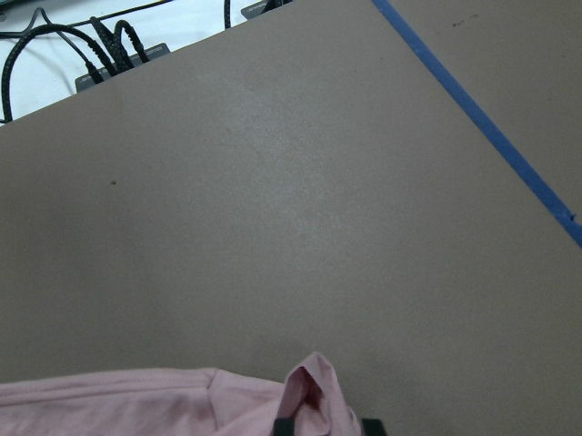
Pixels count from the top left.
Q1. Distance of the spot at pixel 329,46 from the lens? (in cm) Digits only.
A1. 28.7

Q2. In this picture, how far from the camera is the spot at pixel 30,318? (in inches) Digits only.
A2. 8.7

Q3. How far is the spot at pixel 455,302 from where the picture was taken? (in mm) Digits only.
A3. 214

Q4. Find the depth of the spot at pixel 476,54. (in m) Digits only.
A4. 0.278

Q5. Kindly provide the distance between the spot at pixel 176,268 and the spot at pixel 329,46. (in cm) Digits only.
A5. 17.9

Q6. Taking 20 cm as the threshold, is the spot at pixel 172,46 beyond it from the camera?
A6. yes

